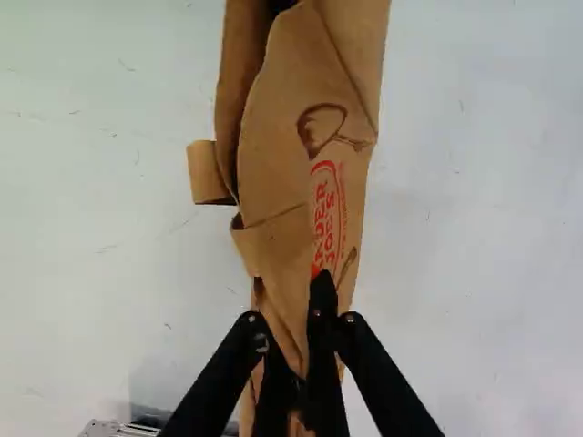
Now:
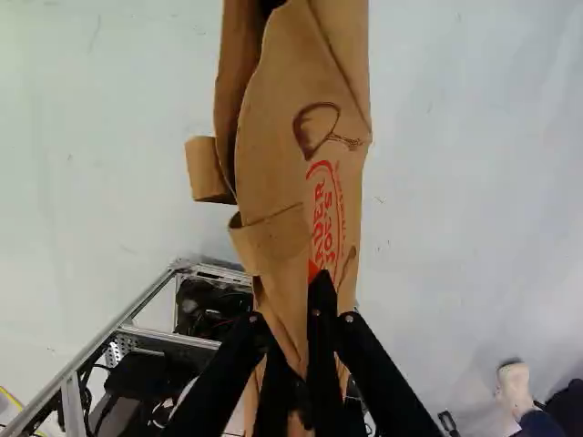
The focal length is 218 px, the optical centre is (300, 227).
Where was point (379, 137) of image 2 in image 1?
[363, 256]
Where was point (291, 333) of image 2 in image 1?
on the gripper
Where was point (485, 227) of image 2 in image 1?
[509, 352]
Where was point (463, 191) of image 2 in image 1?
[479, 314]
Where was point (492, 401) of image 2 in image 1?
out of view
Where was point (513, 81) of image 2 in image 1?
[535, 181]
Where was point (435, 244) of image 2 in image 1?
[447, 377]
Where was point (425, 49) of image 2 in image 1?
[418, 149]
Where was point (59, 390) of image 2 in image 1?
out of view
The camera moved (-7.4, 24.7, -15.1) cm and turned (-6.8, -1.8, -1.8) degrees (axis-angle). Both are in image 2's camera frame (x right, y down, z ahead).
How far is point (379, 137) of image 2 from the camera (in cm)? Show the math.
Match in image 1: (363, 256)
Lens distortion: small
Corrected for the turn = (363, 256) rotated by (6.8, 1.8, 1.8) degrees = (369, 232)
Parallax in y = 232 - 137 = 95 px
Pixels from centre = 232 - 227 = 5 px
Depth = (focal length · move down - pixels from centre · move ahead) / parallax = (218 · 24.7 - 5 · (-15.1)) / 95 = (5384.6 - (-75.5)) / 95 = 5460.1 / 95 = 57.5 cm
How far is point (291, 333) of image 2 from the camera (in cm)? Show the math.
Match in image 1: it moves with the camera, so can't triangulate
Estimated depth ≈ 11.4 cm
